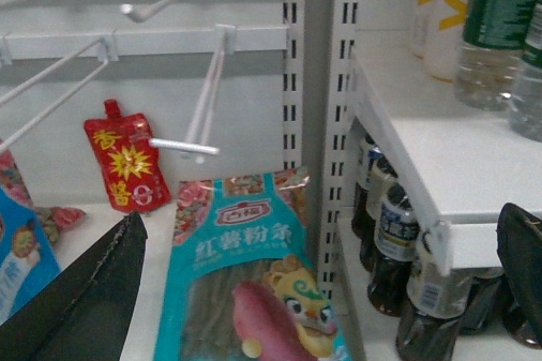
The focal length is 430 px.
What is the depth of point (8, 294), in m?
0.377
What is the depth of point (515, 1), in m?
0.347
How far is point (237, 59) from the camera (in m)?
0.572
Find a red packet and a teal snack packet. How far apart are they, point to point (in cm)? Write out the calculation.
Red packet: pixel (125, 163), depth ≈ 62.0 cm
Teal snack packet: pixel (238, 297), depth ≈ 45.5 cm
Difference in the image plane ≈ 22.2 cm
Depth difference = 62.0 − 45.5 = 16.5 cm
Distance = √(difference in the image plane² + depth difference²) = √(22.2² + 16.5²) = 27.7 cm
